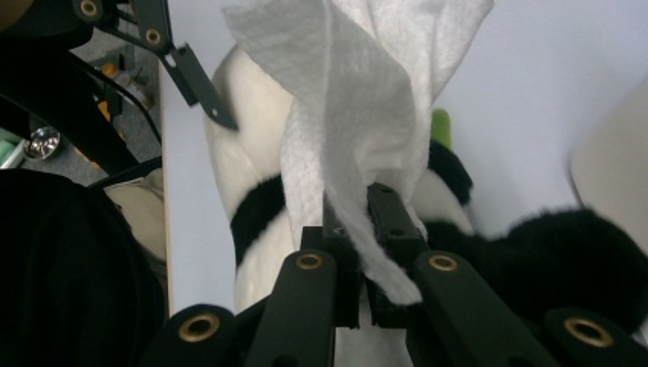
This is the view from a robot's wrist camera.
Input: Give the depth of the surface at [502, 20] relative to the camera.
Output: 30.6 centimeters, roughly.
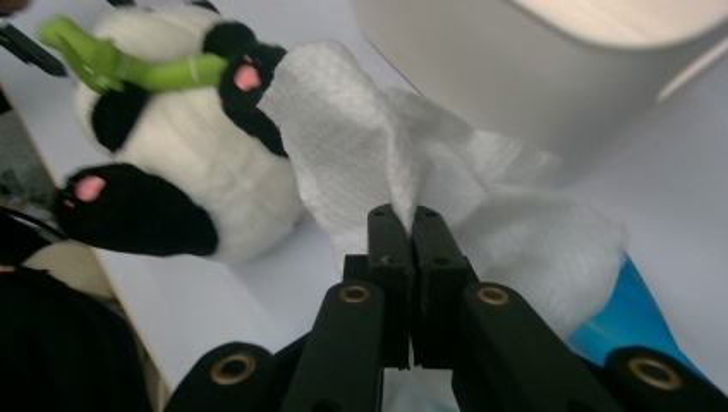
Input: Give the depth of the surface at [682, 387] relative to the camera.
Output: 5.0 centimeters, roughly.
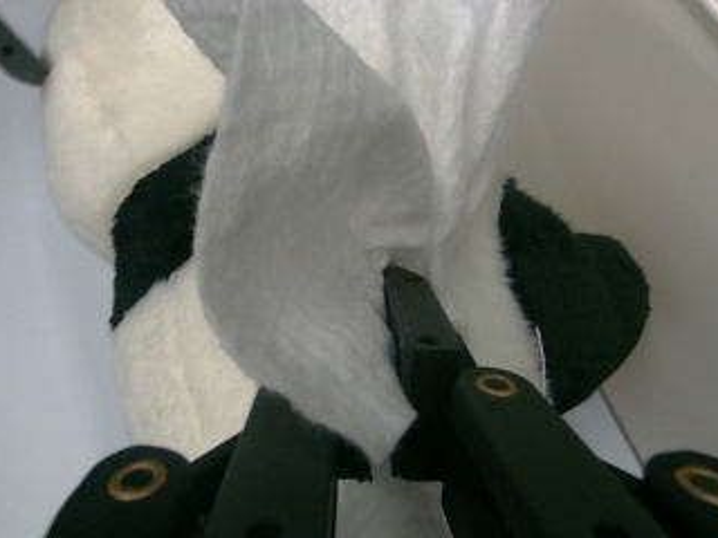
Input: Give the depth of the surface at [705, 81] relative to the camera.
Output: 13.0 centimeters, roughly.
